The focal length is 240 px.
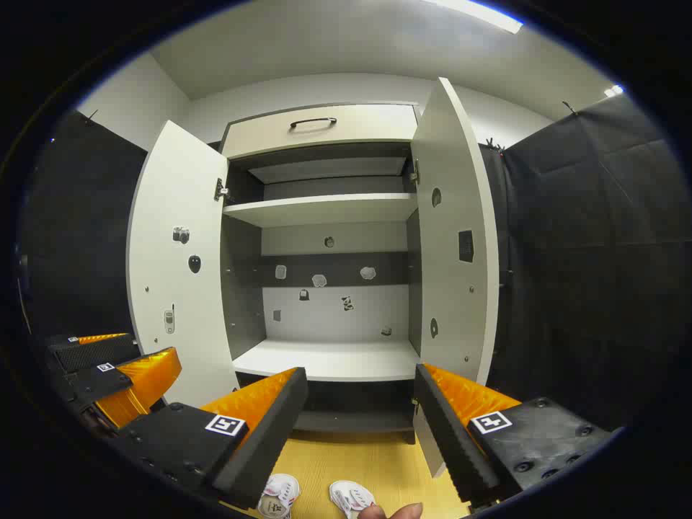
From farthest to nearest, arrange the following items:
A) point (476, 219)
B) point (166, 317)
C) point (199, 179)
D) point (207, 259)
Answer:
point (207, 259) → point (199, 179) → point (166, 317) → point (476, 219)

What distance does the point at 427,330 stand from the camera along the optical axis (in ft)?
1.351

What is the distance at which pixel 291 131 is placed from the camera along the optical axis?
18.88 inches

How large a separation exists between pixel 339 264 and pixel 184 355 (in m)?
0.556

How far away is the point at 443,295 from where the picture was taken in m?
0.333

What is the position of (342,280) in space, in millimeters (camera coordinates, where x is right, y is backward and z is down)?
(-13, -759, 79)

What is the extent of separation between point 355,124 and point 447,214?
0.360 metres

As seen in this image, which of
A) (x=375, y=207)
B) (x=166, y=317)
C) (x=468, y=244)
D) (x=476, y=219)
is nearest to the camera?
(x=476, y=219)

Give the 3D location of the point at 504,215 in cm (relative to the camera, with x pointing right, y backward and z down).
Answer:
(79.1, -95.3, -26.1)

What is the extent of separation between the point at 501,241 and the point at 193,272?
1.207 m

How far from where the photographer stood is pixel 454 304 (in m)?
0.287

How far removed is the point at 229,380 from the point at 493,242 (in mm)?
625

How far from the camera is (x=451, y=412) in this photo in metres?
0.078

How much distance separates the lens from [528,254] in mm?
824

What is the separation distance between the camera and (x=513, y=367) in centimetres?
78.8

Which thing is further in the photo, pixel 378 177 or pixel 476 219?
pixel 378 177

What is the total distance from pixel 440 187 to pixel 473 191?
0.381ft

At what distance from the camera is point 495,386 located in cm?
86.9

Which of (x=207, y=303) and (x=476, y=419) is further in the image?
(x=207, y=303)

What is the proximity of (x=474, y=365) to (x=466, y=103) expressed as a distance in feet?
6.030

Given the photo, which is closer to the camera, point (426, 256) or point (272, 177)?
point (426, 256)

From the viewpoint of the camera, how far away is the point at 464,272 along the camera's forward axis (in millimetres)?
258

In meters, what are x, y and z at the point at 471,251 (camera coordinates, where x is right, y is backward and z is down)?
(0.142, -0.238, -0.011)
